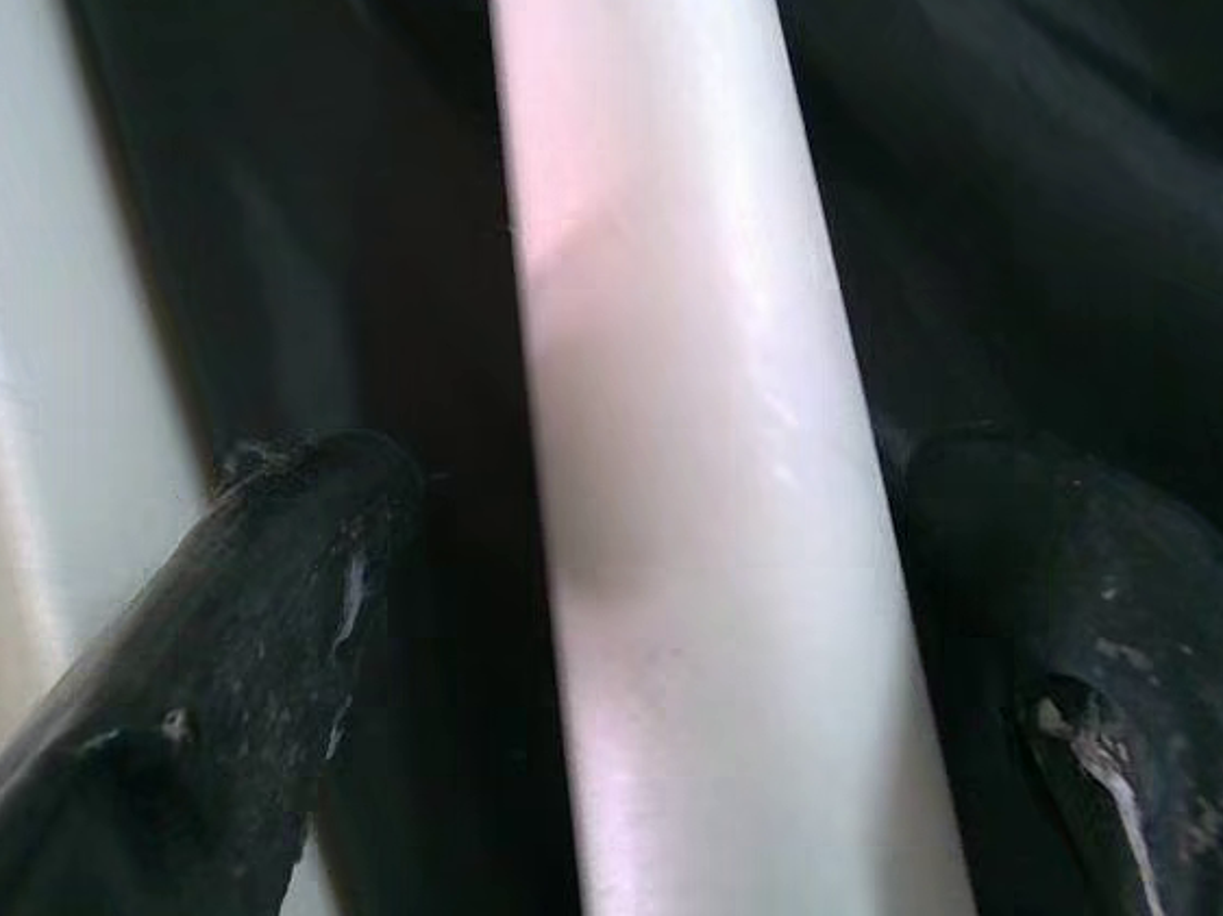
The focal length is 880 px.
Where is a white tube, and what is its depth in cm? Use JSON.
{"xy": [758, 773], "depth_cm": 6.9}
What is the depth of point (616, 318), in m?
0.082
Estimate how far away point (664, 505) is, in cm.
7.7
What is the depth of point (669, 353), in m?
0.080
